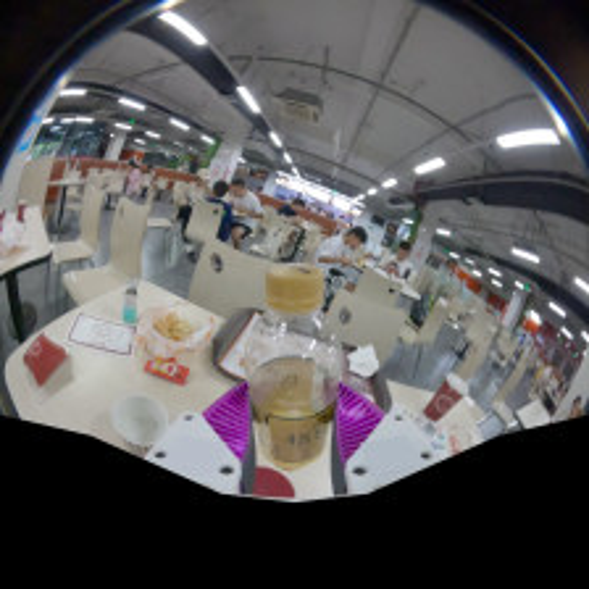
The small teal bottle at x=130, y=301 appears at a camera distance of 38.8cm.
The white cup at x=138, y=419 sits 21.6cm from the camera.
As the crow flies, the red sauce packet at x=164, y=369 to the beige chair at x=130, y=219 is 100.7cm.
